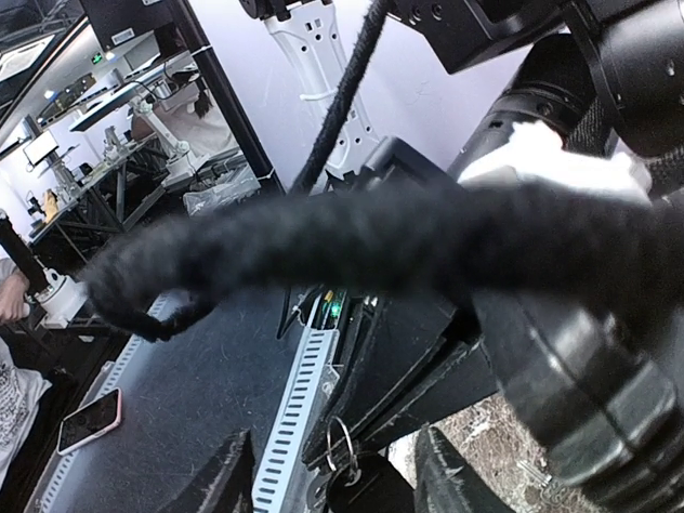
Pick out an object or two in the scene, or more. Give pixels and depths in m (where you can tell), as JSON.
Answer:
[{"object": "silvery keyring", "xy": [340, 442]}, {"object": "phone", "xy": [89, 421], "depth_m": 0.444}, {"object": "dark round-headed key", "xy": [372, 488]}]

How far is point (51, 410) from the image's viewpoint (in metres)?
0.59

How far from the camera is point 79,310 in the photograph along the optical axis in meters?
0.73

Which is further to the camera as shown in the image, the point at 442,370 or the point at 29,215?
the point at 29,215

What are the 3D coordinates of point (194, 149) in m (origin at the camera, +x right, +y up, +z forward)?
(-0.526, 0.382, 1.219)

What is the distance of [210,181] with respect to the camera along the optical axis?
116.2cm

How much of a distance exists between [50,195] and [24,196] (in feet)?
1.39

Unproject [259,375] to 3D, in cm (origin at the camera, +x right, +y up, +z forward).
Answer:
(-10.0, -14.3, 42.5)

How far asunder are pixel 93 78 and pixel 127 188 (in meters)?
1.95

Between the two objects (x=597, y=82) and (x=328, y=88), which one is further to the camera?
(x=328, y=88)

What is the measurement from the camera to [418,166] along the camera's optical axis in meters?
0.10

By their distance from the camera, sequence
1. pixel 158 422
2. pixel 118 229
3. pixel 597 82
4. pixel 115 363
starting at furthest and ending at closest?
pixel 118 229
pixel 115 363
pixel 158 422
pixel 597 82

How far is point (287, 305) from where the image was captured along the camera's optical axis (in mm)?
506

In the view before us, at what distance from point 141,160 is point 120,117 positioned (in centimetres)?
52.6

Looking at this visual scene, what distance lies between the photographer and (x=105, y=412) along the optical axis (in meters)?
0.45

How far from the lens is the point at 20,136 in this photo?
7.624 ft

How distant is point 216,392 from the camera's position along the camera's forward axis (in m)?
0.43

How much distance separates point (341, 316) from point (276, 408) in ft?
0.46
